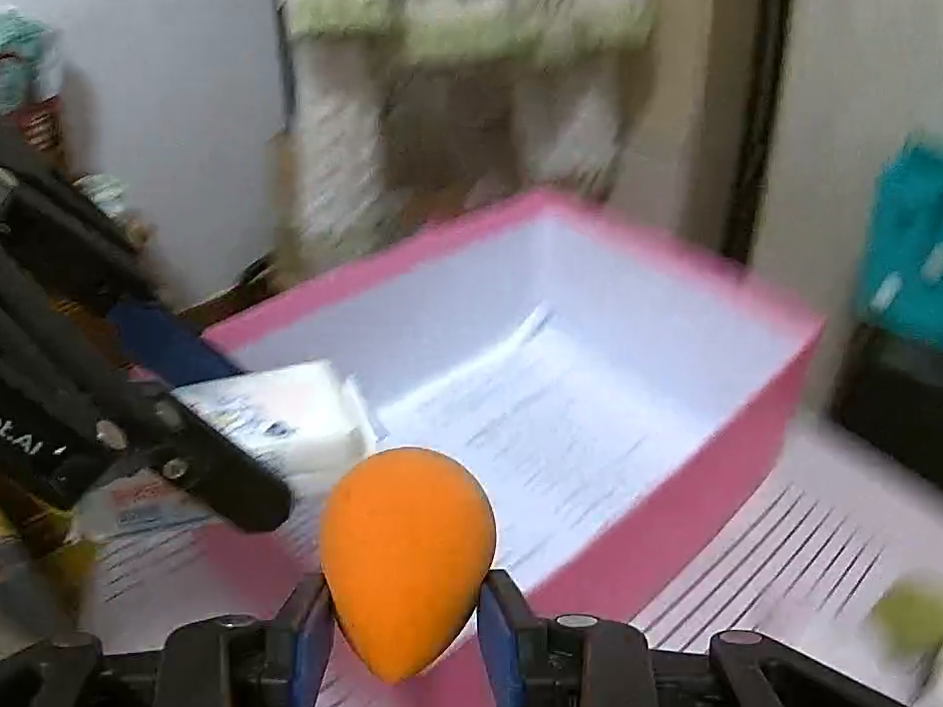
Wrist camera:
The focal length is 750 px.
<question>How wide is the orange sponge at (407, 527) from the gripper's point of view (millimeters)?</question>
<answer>roughly 35 millimeters</answer>
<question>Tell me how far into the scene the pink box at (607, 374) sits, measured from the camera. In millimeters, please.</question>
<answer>roughly 461 millimeters</answer>
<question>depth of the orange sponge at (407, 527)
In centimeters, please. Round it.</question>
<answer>roughly 14 centimeters</answer>
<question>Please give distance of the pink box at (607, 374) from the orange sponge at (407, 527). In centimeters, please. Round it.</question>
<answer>roughly 35 centimeters</answer>
